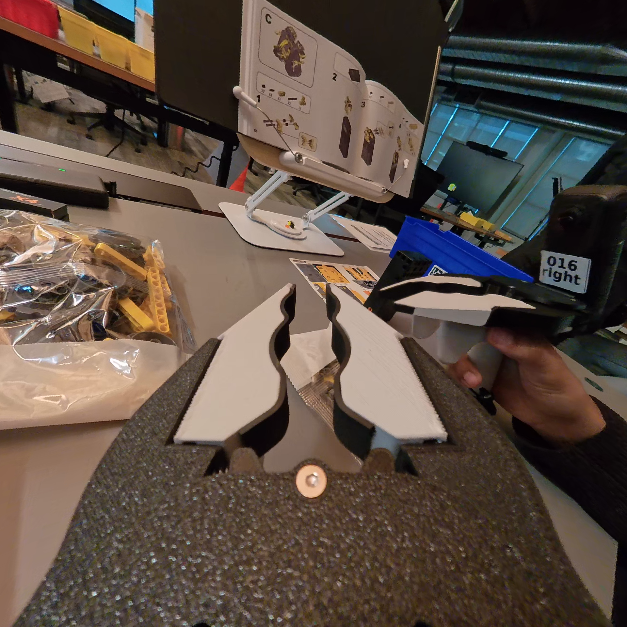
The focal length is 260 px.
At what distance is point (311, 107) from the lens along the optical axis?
1.087ft

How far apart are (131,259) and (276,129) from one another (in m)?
0.227

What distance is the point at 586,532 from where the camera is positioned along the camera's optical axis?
0.747 feet

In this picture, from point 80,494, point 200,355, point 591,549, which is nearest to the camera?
point 200,355

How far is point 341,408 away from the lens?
0.071m

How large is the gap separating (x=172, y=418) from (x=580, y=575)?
313mm

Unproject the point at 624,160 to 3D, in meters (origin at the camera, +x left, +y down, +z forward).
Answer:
(-0.917, -0.452, 0.775)

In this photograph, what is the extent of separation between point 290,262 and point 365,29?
0.322 metres

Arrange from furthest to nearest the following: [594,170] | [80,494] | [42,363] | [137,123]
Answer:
[137,123], [594,170], [42,363], [80,494]

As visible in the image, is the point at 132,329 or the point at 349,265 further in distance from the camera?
the point at 349,265

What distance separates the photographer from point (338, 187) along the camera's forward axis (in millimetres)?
411

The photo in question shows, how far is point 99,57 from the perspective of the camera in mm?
1090

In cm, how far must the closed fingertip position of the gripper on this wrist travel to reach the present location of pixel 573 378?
23.1

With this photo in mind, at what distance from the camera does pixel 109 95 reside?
1207 millimetres

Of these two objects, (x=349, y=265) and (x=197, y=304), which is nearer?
(x=197, y=304)

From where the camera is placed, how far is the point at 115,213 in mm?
332

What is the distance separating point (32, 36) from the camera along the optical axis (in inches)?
37.11

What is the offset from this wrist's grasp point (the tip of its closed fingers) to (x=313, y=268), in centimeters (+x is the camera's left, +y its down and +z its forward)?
(0.1, -5.9, 28.2)

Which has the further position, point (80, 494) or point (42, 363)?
point (42, 363)

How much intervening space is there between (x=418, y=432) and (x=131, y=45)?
1.743 meters

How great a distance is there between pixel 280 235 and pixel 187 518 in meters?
0.476

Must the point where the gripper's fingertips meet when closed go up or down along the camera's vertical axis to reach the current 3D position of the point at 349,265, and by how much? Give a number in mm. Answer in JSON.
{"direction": "up", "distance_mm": 81}

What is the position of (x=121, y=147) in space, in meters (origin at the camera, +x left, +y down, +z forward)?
(1.962, -1.701, 2.694)

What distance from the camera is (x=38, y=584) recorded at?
0.102 meters

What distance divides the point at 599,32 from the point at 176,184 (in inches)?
222.00

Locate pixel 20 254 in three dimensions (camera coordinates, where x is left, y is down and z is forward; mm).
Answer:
(191, -38, 171)

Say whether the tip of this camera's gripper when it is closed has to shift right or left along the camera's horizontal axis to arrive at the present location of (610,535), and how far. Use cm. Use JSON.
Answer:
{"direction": "right", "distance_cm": 26.7}
